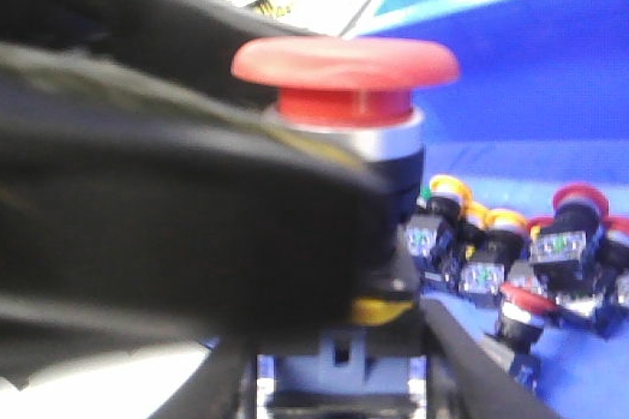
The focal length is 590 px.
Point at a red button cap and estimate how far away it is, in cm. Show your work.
Position in the image: (334, 81)
Endpoints: (240, 78), (433, 84)
Apparent size = √((433 - 240)² + (84 - 78)²) = 193 px
True size ≈ 3.1 cm
Distance = focal length · true size / apparent size = 590 · 3.1 / 193 = 9.5 cm
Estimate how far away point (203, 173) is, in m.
0.079
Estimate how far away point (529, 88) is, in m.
0.503
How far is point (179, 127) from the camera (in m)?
0.078
